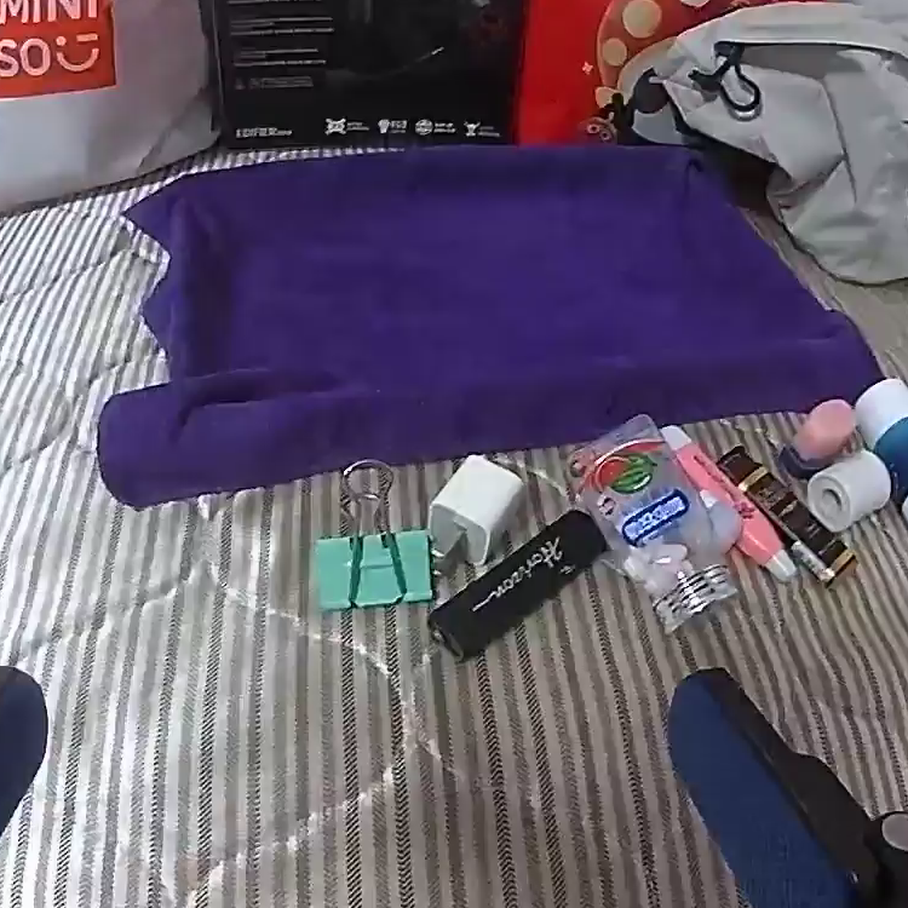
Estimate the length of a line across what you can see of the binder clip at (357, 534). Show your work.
True span ≈ 3.8 cm
Endpoints: (320, 538), (422, 529)
Span in the image = √((422 - 320)² + (538 - 529)²) = 102 px
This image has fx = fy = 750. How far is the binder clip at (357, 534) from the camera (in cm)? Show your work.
Distance = focal length · true span / span in the image = 750 · 3.8 / 102 = 27.9 cm
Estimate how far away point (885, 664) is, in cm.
24.2
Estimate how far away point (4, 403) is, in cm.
34.6
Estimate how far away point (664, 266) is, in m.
0.409
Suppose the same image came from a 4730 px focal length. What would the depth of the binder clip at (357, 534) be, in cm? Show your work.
Distance = focal length · true span / span in the image = 4730 · 3.8 / 102 = 176.2 cm
